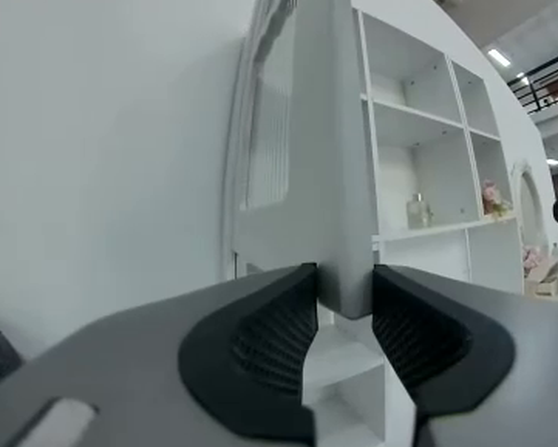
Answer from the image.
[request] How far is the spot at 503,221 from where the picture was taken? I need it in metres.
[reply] 0.66 m
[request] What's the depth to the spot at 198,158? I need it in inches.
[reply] 22 in
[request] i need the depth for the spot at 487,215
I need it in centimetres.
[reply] 56 cm
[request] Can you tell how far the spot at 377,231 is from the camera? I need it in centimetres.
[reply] 45 cm
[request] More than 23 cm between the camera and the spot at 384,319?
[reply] nope
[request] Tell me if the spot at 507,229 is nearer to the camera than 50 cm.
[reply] nope
